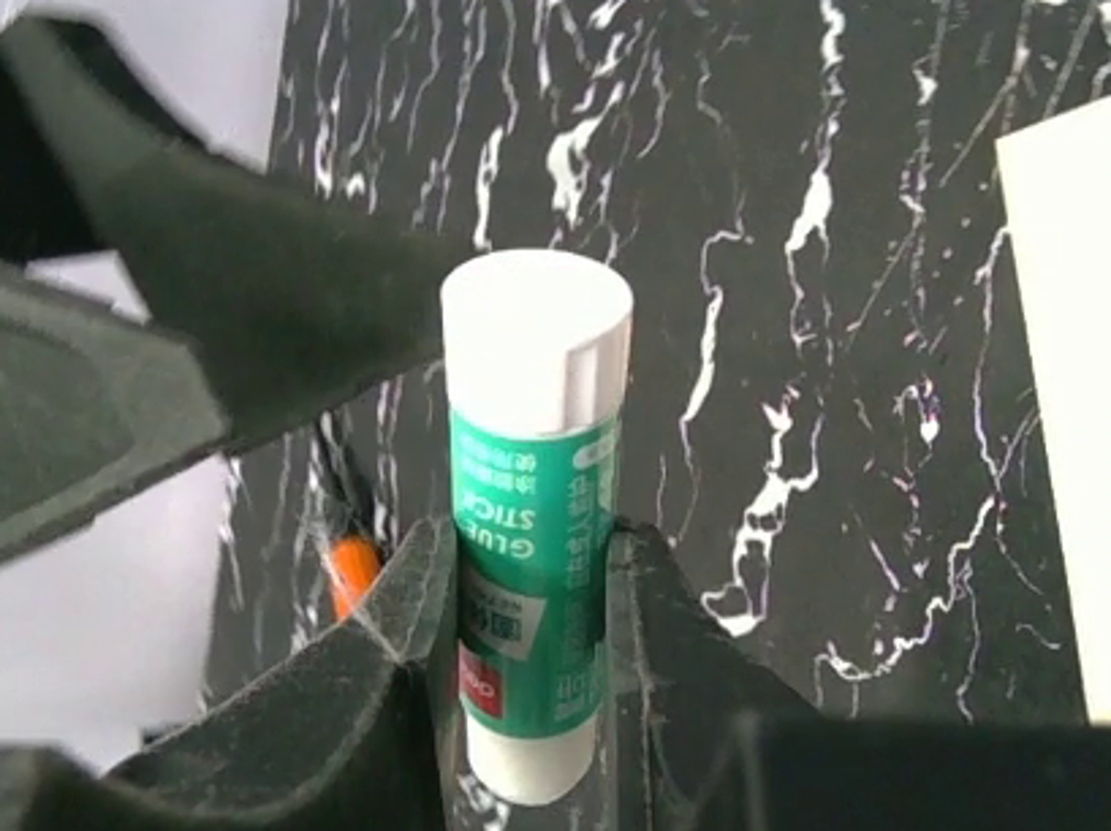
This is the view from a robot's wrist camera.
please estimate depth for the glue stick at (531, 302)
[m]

0.122 meters.

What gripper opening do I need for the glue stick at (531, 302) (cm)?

1.7 centimeters.

